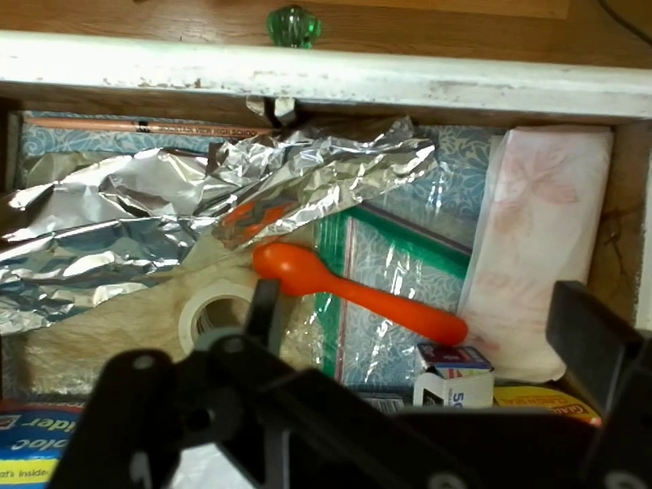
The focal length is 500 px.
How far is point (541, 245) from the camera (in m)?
0.318
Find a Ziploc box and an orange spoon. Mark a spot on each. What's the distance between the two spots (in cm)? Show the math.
Ziploc box: pixel (456, 377), depth ≈ 30.5 cm
Orange spoon: pixel (284, 262), depth ≈ 33.7 cm
Offset across the image ≈ 12.8 cm
Depth offset = 33.7 - 30.5 = 3.2 cm
Distance = √(offset across the image² + depth offset²) = √(12.8² + 3.2²) = 13.2 cm
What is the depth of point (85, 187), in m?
0.321
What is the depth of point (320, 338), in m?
0.356
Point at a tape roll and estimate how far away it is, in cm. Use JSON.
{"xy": [217, 313], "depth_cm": 34.9}
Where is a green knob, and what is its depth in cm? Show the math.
Pixel: (293, 24)
Edges: (266, 24), (321, 28)
Apparent span = √((321 - 266)² + (28 - 24)²) = 55 px
Physical span ≈ 3.0 cm
Depth = focal length × physical span / apparent span = 500 × 3.0 / 55 = 27.3 cm
